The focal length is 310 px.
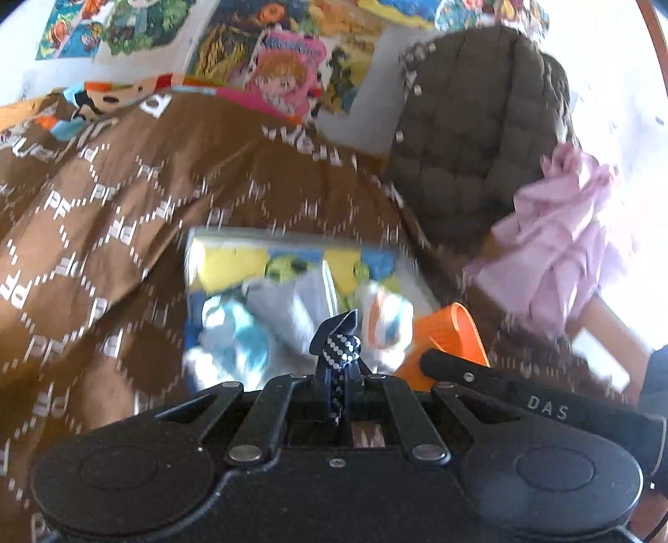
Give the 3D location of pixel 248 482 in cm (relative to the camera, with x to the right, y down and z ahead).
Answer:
(-1.8, 3.8, 5.1)

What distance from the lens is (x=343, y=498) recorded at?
48mm

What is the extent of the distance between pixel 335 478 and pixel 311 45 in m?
1.050

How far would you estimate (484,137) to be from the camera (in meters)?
0.631

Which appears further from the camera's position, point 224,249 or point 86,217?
point 224,249

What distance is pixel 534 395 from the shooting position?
0.119 metres

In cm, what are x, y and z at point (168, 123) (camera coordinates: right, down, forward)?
(-28.2, -27.4, 40.8)

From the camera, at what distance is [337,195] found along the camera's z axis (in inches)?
20.93

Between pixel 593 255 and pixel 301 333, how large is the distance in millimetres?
542

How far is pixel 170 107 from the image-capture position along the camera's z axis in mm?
422

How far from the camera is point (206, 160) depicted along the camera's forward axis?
1.390 feet

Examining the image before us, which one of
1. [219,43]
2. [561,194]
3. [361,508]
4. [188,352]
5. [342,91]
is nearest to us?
[361,508]

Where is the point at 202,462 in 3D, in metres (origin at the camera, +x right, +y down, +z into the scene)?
(-0.029, 0.036, 0.054)

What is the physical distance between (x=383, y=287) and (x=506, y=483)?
1.554ft

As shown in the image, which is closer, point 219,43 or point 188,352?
point 188,352

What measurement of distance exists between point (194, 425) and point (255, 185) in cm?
44.7

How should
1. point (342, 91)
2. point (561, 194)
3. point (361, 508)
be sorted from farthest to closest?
point (342, 91) → point (561, 194) → point (361, 508)

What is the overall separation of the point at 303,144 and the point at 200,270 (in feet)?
1.121

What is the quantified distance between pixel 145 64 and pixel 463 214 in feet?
3.202

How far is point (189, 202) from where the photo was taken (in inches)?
15.32

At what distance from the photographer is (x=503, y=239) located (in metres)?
0.573

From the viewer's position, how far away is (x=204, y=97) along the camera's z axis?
18.41 inches

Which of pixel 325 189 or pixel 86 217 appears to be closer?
pixel 86 217
